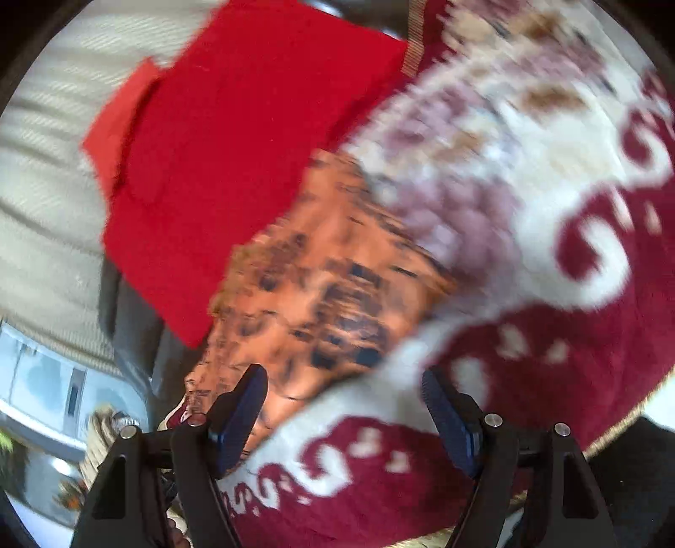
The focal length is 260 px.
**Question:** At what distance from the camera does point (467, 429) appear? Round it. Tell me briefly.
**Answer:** Point (467, 429) is at a depth of 7 cm.

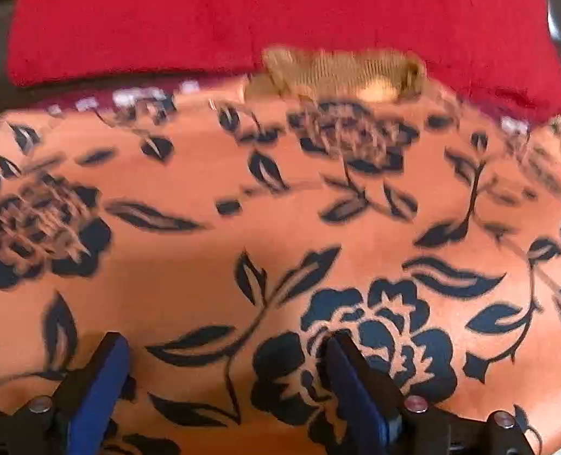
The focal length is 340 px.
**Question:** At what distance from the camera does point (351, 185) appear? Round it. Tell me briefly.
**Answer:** Point (351, 185) is at a depth of 15 cm.

